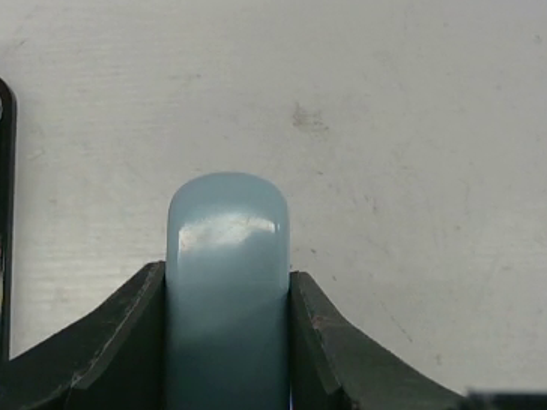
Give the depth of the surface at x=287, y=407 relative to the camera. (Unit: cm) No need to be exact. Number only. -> 13
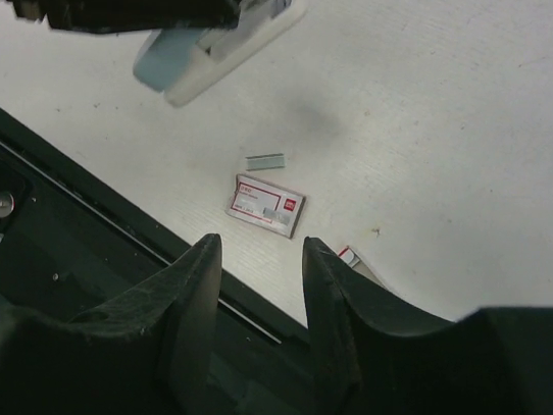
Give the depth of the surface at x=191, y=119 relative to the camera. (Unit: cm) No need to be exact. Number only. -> 40
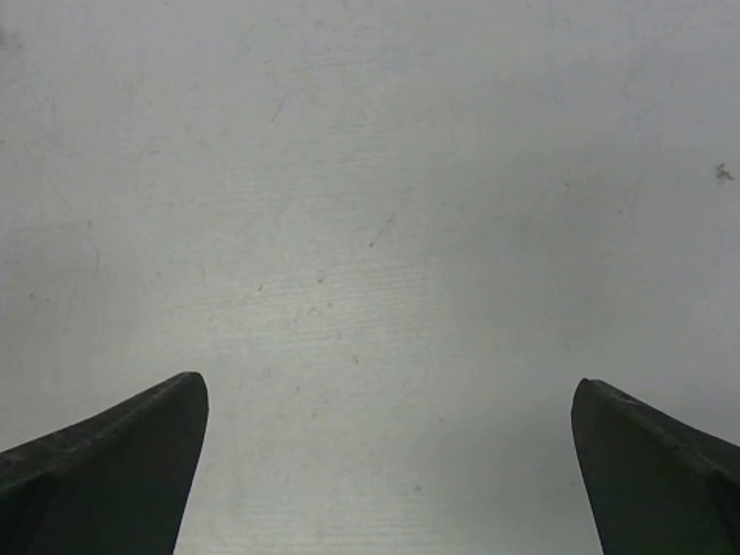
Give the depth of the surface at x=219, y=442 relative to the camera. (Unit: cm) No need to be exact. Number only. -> 35
